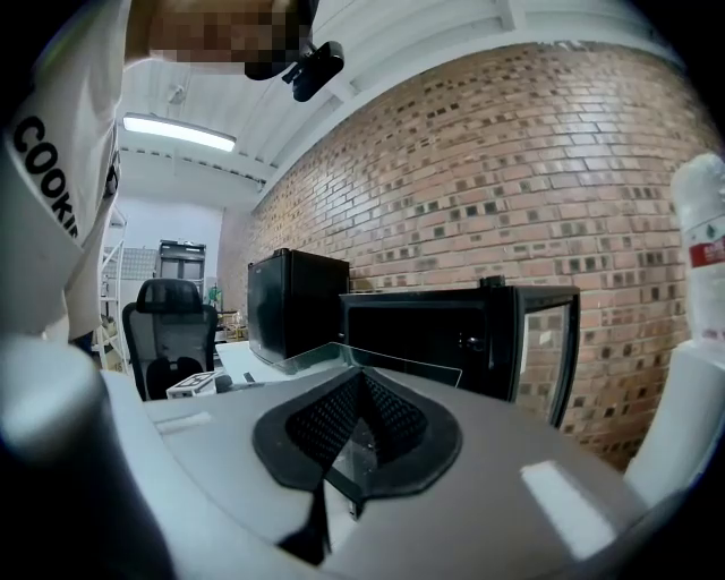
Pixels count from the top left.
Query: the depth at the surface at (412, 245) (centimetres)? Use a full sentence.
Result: The surface at (412, 245) is at a depth of 69 centimetres.
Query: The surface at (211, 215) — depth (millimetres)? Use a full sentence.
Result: The camera sees the surface at (211, 215) at a depth of 3873 millimetres.
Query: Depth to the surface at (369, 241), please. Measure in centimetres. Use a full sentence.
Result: The estimated depth of the surface at (369, 241) from the camera is 83 centimetres.
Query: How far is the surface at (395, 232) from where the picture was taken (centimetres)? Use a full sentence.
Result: The distance between the lens and the surface at (395, 232) is 74 centimetres.
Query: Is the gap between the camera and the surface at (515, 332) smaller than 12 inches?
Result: yes
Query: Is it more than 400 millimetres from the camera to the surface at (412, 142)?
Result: yes
